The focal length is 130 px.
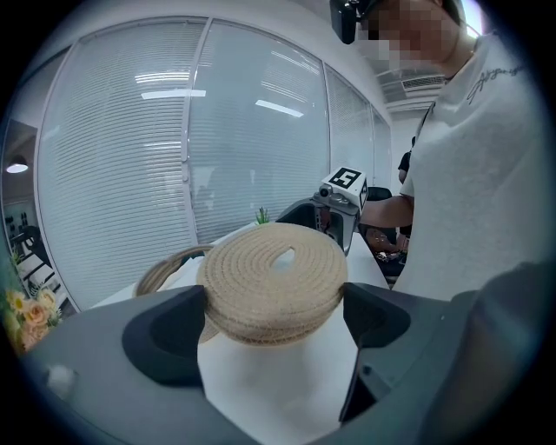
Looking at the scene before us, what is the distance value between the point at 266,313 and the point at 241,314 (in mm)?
16

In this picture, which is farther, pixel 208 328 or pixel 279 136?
pixel 279 136

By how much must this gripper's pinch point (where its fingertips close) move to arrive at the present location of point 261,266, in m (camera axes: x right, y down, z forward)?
(-0.023, -0.015, -0.001)

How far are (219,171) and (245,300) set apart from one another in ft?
2.28

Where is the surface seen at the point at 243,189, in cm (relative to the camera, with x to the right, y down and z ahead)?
(-20.4, -18.2, 72.2)

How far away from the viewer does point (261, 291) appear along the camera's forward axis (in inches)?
3.68

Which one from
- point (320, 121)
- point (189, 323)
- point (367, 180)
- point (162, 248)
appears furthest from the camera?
point (367, 180)

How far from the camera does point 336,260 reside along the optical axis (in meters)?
0.11

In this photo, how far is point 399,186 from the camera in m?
2.11

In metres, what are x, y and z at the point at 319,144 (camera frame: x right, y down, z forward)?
(0.323, -0.626, 0.948)

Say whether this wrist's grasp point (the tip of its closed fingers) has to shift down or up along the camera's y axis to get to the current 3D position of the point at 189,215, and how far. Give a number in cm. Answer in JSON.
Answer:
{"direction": "up", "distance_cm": 8.3}

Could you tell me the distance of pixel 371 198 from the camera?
1269 mm

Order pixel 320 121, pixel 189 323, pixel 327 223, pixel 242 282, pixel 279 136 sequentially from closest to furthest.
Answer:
pixel 189 323
pixel 242 282
pixel 327 223
pixel 279 136
pixel 320 121

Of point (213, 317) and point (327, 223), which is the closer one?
point (213, 317)

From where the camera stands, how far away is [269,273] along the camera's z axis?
4.13 inches

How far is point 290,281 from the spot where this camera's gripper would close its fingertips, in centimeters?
1.1

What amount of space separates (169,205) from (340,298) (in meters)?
0.75

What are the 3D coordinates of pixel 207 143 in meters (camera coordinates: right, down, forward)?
(-0.368, -0.397, 0.559)

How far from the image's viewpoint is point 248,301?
0.09 metres

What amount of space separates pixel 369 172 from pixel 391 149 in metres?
1.48

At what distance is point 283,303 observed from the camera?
84mm

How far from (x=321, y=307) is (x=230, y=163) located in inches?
29.13

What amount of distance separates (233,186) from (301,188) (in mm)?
491

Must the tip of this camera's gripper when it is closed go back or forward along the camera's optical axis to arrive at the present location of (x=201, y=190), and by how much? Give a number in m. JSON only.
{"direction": "forward", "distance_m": 0.493}

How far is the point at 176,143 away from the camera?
18.96 inches

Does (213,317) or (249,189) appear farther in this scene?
(249,189)

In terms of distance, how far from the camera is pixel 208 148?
22.42 inches
